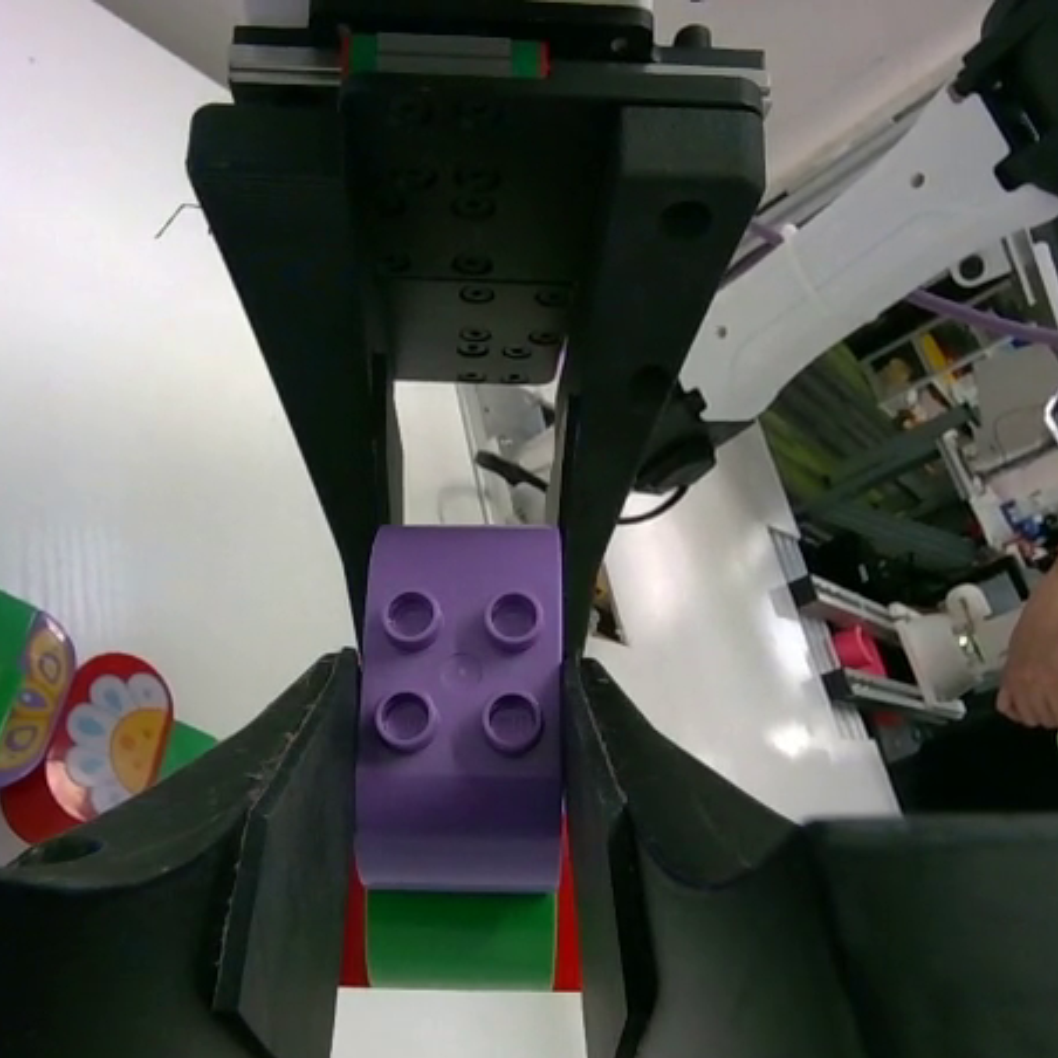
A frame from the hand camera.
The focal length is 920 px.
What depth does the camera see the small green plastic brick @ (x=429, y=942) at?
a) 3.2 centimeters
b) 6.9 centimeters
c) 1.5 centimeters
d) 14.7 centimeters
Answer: d
